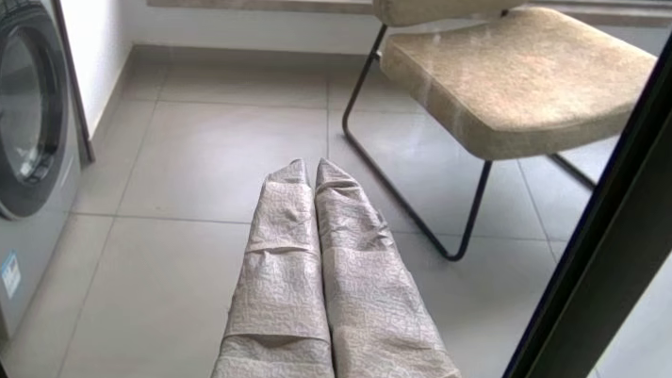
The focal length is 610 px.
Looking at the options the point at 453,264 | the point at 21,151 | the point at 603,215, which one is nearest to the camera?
the point at 603,215

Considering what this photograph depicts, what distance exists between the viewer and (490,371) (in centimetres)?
126.5

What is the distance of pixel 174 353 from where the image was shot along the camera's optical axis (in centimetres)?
121.8

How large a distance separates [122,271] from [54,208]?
205 millimetres

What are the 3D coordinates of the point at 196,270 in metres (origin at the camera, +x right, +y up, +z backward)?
(-0.317, -0.190, -1.378)

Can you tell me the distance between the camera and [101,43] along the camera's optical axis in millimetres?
1638

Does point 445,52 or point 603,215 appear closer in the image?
point 603,215

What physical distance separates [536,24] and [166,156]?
39.43 inches

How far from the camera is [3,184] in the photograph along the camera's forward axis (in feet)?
3.443

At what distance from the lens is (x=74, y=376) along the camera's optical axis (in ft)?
3.795

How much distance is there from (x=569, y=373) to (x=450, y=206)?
31.89 inches

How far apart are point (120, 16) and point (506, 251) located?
1262 millimetres

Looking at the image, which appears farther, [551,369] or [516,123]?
[516,123]

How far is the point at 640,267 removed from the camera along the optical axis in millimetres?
695

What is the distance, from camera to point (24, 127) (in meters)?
1.156

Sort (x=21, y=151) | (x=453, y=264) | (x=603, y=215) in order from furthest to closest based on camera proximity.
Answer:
(x=453, y=264)
(x=21, y=151)
(x=603, y=215)

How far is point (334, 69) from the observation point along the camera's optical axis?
6.475 ft

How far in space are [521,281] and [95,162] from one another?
1107 mm

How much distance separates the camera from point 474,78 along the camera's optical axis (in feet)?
4.554

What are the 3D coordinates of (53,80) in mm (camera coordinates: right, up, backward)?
(-599, 229, -1265)

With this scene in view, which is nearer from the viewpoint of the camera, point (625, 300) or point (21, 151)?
point (625, 300)

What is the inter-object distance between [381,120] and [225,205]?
0.559 m

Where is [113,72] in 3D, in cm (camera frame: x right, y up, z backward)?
(-64.0, 33.4, -174.3)
